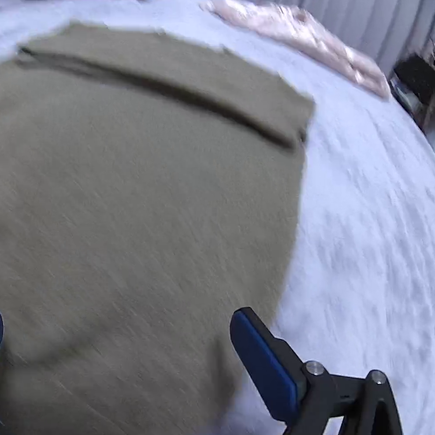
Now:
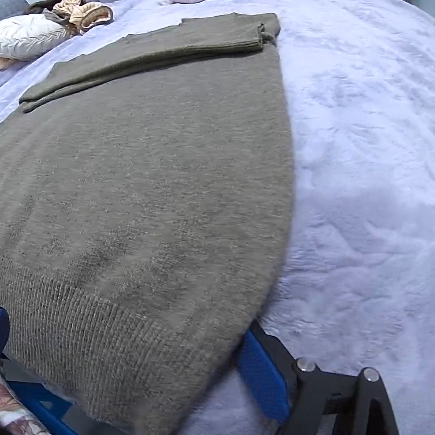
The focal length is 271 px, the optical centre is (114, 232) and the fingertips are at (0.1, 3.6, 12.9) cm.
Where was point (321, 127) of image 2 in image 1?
[310, 291]
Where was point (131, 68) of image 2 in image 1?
[152, 85]
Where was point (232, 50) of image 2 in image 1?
[265, 131]
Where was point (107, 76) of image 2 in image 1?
[124, 79]
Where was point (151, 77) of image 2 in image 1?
[171, 115]
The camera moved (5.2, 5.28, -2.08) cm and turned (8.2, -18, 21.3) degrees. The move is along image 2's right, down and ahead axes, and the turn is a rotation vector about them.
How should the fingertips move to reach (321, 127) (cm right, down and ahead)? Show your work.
In image 1: (310, 291)
Lens distortion: large, but it mostly cancels out here
Corrected for the turn = (310, 291) rotated by (-8.2, 18, -21.3) degrees = (516, 235)
Shift in x = 516 - 321 = 195 px
Pixels from centre = 516 - 114 = 402 px
Depth = (focal length * move right - pixels from centre * move ahead) / shift = (271 * 5.2 - 402 * (-2.08)) / 195 = (1409.2 - (-836.16)) / 195 = 2245.36 / 195 = 11.5 cm
Right of the camera ≈ 12.0 cm
Down from the camera ≈ -6.1 cm
From the fingertips = (right, down, depth) - fingertips = (12.0, -6.1, 11.5) - (0.1, 3.6, 12.9) = (11.9, -9.7, -1.4) cm
Is that point where the fingertips would close? no
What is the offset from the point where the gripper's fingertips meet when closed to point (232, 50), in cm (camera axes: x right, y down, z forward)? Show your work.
In image 1: (265, 131)
Lens distortion: too large to triangulate
Depth by eye ≈ 19.8 cm
Right of the camera ≈ 11.3 cm
Down from the camera ≈ -17.4 cm
From the fingertips = (right, down, depth) - fingertips = (11.3, -17.4, 19.8) - (0.1, 3.6, 12.9) = (11.2, -21.0, 6.9) cm
Is that point where the fingertips would close? no
